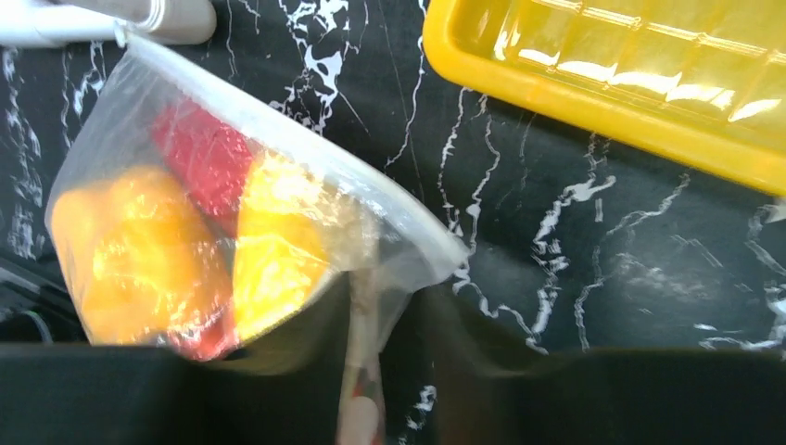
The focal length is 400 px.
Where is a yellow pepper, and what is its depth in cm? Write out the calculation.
Location: (134, 241)
Opposite edges: (68, 283), (210, 232)
Span in pixels = sqrt((210 - 68)**2 + (283 - 232)**2) = 151 px
Physical span ~ 7.3 cm
Distance = focal length * physical span / span in pixels = 400 * 7.3 / 151 = 19.3 cm
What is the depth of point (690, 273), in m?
0.190
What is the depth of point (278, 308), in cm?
15.9
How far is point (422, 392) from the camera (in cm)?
26.7
